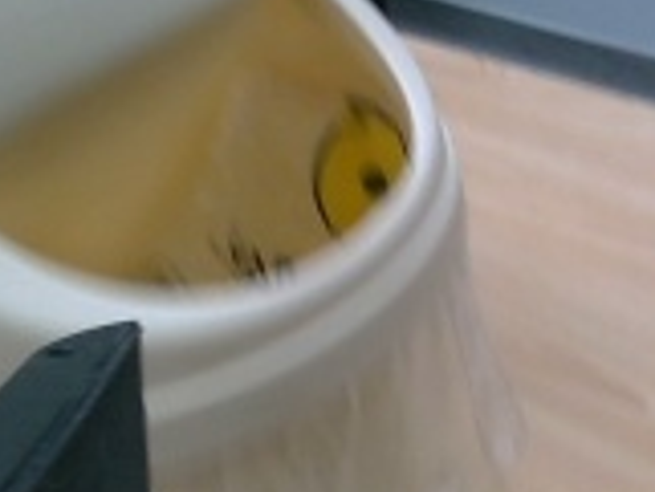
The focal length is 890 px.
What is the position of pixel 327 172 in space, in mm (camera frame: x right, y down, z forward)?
(0, -20, 251)

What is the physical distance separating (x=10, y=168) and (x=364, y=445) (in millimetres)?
80

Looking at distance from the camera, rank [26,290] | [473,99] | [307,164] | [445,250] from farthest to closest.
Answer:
1. [473,99]
2. [307,164]
3. [445,250]
4. [26,290]

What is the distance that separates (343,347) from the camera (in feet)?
0.49

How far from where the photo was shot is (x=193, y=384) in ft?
0.46

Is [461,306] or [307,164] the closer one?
[461,306]

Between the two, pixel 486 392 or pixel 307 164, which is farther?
pixel 307 164

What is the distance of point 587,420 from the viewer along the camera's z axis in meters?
0.30

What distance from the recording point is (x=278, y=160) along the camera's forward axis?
25.6cm

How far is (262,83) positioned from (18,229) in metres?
0.10

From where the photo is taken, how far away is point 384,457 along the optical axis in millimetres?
171

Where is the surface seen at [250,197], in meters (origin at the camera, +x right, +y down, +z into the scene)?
(-0.022, -0.014, 0.262)

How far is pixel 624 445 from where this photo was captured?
29.0cm

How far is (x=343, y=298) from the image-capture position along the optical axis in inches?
5.90

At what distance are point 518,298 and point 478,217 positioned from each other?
0.06m

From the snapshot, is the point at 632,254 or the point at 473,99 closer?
the point at 632,254

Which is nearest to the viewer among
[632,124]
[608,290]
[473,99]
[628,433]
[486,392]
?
[486,392]

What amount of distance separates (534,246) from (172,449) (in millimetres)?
270

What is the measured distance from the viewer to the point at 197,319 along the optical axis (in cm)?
14.0

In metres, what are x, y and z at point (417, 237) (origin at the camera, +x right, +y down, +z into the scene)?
(0.017, -0.001, 0.163)

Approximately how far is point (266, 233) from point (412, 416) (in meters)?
0.11

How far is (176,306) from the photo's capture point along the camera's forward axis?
0.14 m

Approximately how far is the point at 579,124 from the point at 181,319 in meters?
0.36
